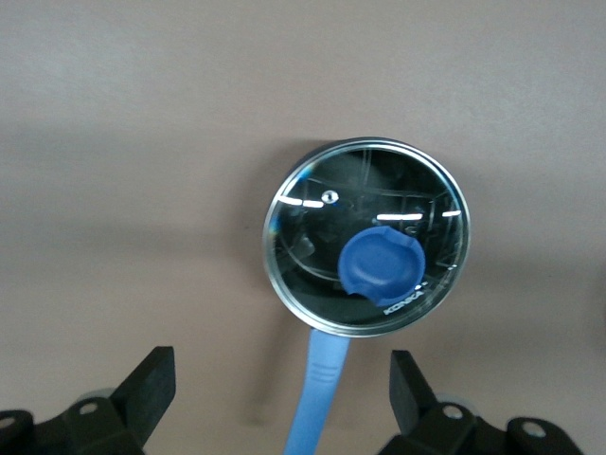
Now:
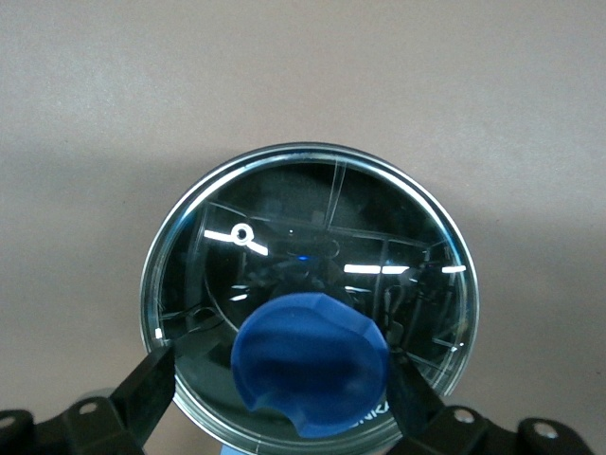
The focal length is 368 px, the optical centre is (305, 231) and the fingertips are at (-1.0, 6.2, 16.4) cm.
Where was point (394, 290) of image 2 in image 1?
[411, 230]
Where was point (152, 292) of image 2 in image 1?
[274, 237]
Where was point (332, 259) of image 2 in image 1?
[368, 211]
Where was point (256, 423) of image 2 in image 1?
[335, 315]
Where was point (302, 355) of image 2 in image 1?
[377, 262]
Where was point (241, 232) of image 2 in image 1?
[328, 195]
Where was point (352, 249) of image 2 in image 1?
[381, 204]
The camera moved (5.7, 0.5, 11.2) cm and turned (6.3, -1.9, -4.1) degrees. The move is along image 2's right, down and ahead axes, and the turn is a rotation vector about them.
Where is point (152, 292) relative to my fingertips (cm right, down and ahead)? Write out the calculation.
Same point in image 1: (274, 237)
Lens distortion: small
With the camera's turn undone = (274, 237) rotated by (-6.3, 1.9, 4.1) degrees = (284, 276)
Shift in x = 284 − 152 = 132 px
Pixels from centre = 284 − 305 = -21 px
Depth = (focal length × move right − pixels from centre × move ahead) / shift = (368 × 5.7 − (-21) × 11.2) / 132 = (2097.6 − (-235.2)) / 132 = 2332.8 / 132 = 17.7 cm
Right of the camera = (x − centre x) × depth / focal length = (152 − 305) × 17.7 / 368 = -7.4 cm
Down from the camera = (y − centre y) × depth / focal length = (292 − 231) × 17.7 / 368 = 2.9 cm
Offset = (right, down, depth) − fingertips = (-7.4, 2.9, 17.7) − (-1.0, 6.2, 16.4) = (-6.4, -3.3, 1.3) cm
Is that point where the fingertips would close? no
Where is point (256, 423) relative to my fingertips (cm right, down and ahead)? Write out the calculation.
Same point in image 1: (335, 315)
Lens distortion: small
With the camera's turn undone = (335, 315) rotated by (-6.3, 1.9, 4.1) degrees = (341, 362)
Shift in x = 341 − 256 = 85 px
Pixels from centre = 341 − 305 = 36 px
Depth = (focal length × move right − pixels from centre × move ahead) / shift = (368 × 5.7 − 36 × 11.2) / 85 = (2097.6 − 403.2) / 85 = 1694.4 / 85 = 19.9 cm
Right of the camera = (x − centre x) × depth / focal length = (256 − 305) × 19.9 / 368 = -2.6 cm
Down from the camera = (y − centre y) × depth / focal length = (423 − 231) × 19.9 / 368 = 10.4 cm
Offset = (right, down, depth) − fingertips = (-2.6, 10.4, 19.9) − (-1.0, 6.2, 16.4) = (-1.6, 4.2, 3.5) cm
Is that point where the fingertips would close? no
